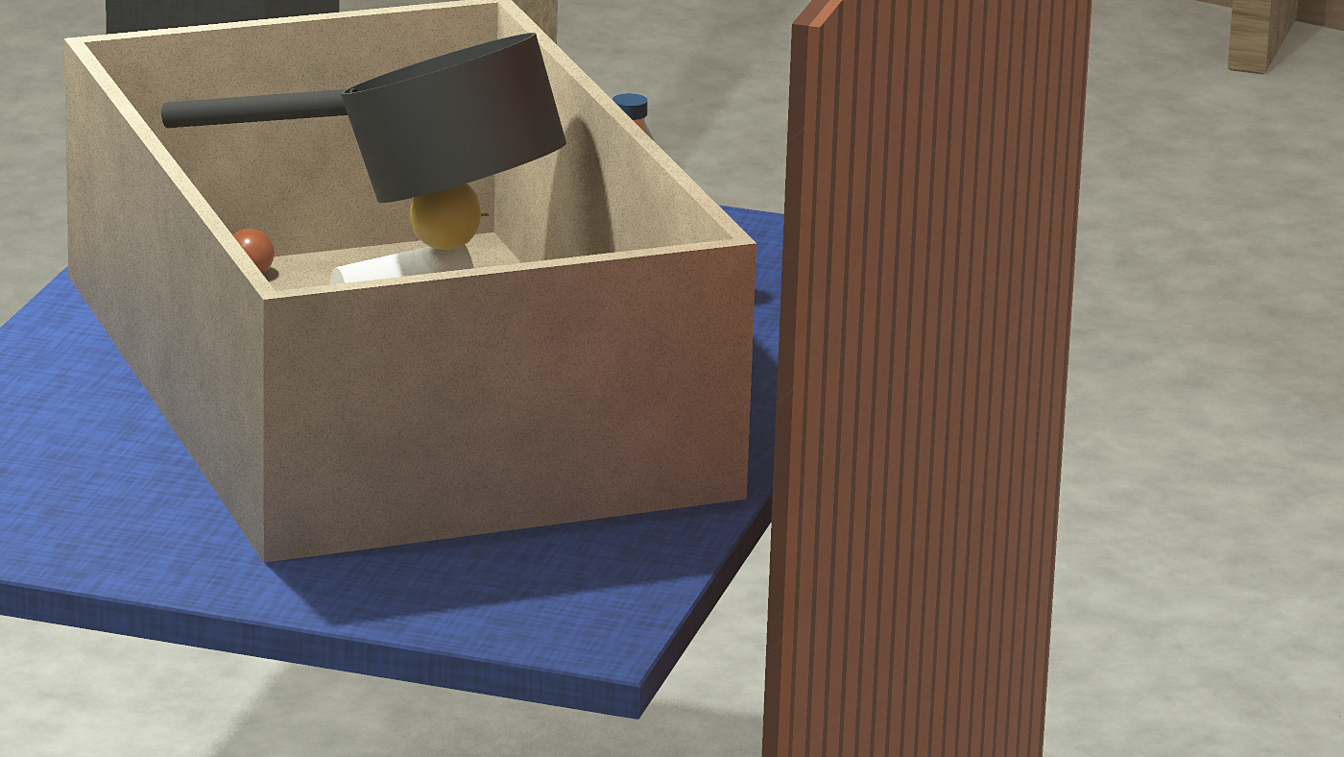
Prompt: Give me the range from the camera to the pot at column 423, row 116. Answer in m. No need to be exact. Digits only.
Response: 4.2

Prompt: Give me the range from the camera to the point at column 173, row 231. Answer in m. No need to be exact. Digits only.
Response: 4.2

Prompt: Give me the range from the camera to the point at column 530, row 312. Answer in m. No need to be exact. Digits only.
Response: 4.0

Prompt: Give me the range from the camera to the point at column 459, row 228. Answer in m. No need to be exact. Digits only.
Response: 4.4

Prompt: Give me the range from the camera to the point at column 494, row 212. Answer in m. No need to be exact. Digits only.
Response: 4.6

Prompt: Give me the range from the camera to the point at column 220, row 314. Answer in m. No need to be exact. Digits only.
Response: 4.0

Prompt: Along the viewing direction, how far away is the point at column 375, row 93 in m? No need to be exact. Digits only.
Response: 4.3

